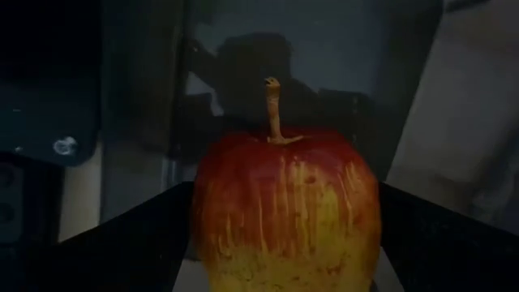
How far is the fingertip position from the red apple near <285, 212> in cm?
approx. 3.2 centimetres
